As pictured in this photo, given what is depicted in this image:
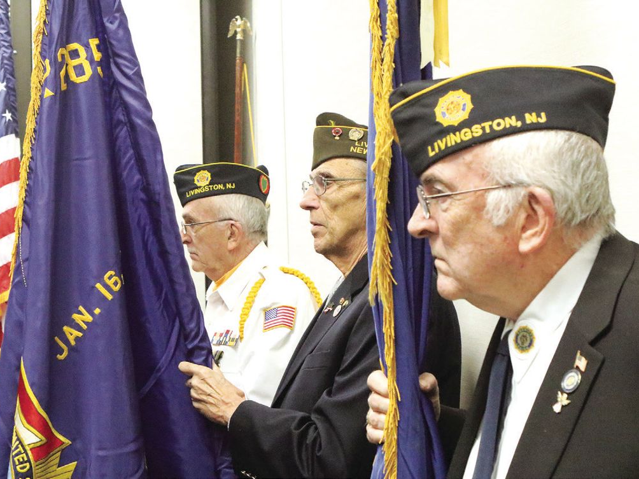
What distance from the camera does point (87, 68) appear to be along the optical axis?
5.33 ft

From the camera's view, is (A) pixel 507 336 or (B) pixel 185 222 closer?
(A) pixel 507 336

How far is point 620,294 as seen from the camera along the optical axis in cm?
97

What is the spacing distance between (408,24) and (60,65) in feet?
2.81

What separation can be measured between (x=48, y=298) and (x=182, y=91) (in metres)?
2.89

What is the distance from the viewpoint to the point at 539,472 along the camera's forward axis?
0.90 meters

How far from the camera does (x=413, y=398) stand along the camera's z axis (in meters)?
1.19

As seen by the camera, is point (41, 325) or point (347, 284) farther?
point (347, 284)

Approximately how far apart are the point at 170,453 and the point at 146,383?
168mm

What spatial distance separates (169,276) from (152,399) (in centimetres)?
29

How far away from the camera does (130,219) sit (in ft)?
5.36

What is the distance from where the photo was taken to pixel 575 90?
1.01 m

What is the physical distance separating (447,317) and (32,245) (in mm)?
932

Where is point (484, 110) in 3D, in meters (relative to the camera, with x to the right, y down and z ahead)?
(0.24, -0.19, 1.02)

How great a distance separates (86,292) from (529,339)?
970 millimetres

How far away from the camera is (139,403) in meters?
1.58

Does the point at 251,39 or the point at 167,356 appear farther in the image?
the point at 251,39

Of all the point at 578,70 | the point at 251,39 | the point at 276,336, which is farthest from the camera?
the point at 251,39

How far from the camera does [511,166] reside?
100 centimetres

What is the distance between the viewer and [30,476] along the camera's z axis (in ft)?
4.76

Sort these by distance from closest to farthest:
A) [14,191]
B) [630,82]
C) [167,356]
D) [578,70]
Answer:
[578,70]
[630,82]
[167,356]
[14,191]

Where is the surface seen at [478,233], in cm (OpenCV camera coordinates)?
(24, -1, 104)

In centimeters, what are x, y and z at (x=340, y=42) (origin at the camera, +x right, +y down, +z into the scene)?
(8, -78, 274)
